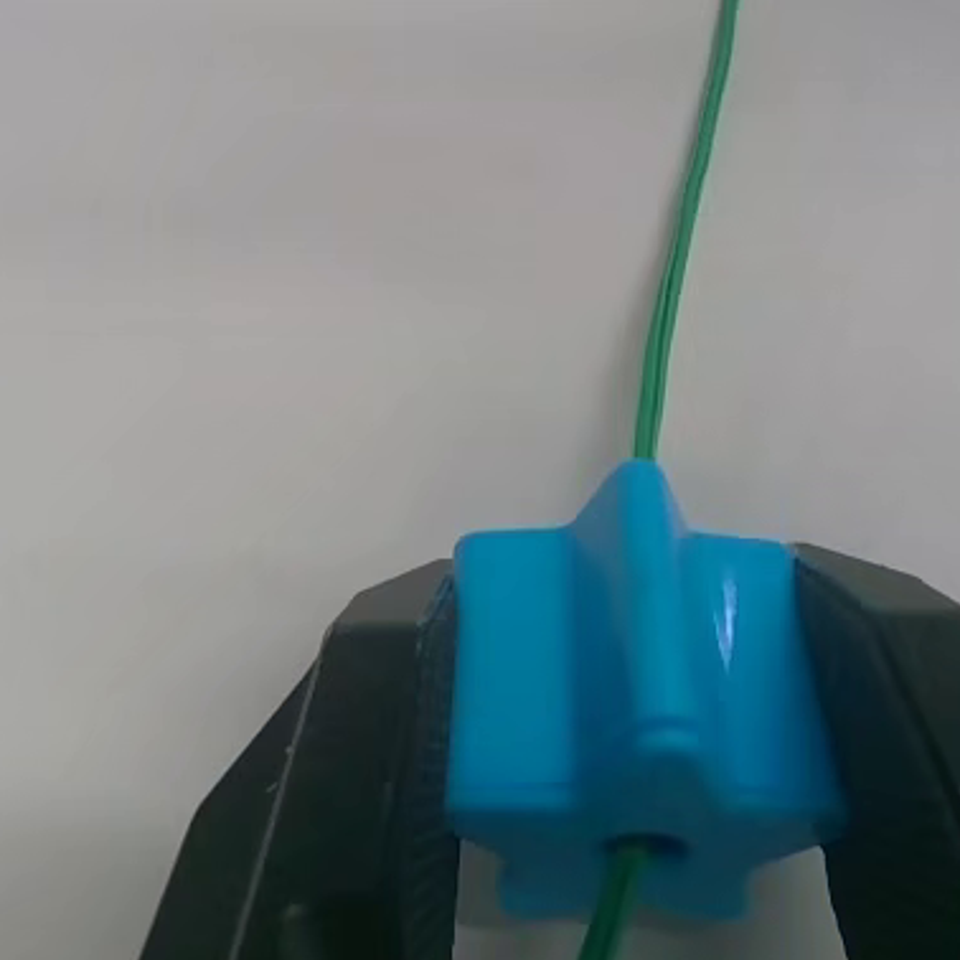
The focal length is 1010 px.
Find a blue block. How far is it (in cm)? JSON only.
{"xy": [633, 674], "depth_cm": 7.5}
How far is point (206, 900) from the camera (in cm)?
6.1
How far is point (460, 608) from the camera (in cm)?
8.8
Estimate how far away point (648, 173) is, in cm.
13.5
